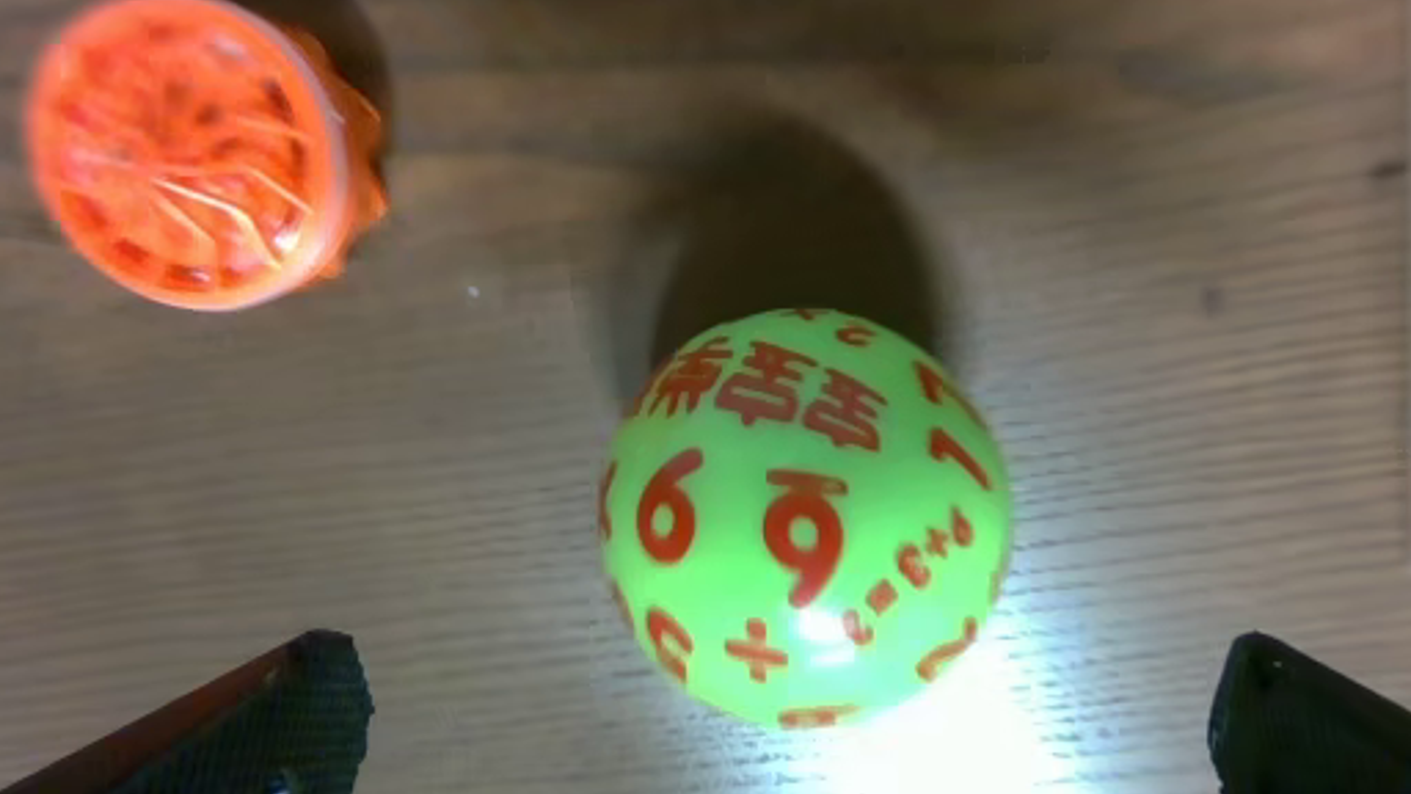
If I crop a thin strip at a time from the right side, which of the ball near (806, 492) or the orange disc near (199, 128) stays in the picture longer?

the orange disc

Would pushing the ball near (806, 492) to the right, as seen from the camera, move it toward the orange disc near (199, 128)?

no

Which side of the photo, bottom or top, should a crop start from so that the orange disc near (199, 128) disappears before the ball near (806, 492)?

top

